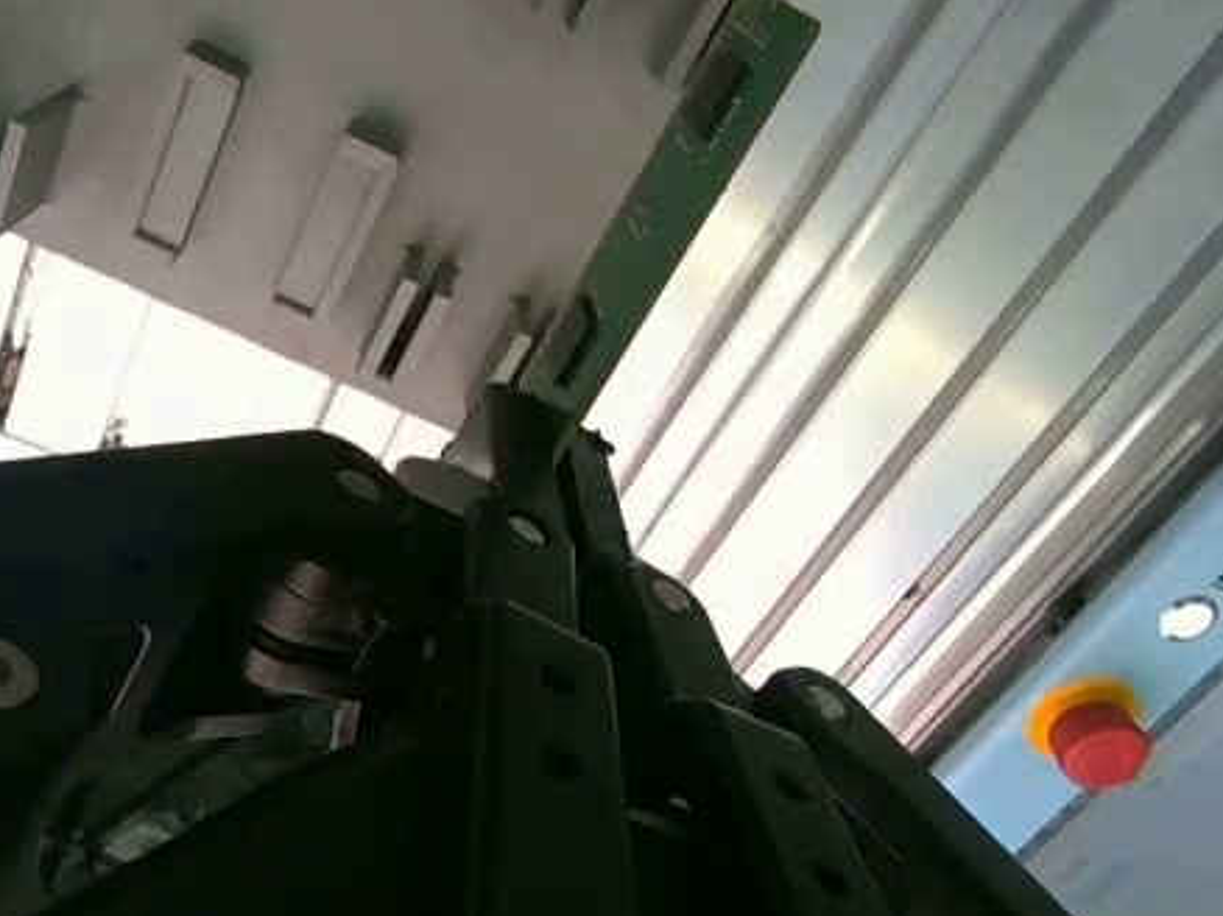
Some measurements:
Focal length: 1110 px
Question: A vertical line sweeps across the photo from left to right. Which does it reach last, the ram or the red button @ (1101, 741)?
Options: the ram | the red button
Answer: the red button

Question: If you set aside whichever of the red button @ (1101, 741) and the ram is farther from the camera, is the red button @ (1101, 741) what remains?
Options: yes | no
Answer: no

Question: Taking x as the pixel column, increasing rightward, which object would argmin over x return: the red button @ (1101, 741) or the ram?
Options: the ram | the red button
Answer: the ram

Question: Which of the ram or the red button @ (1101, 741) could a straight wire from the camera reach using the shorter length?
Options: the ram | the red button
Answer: the ram

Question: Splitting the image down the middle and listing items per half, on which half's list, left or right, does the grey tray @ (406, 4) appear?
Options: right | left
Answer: left

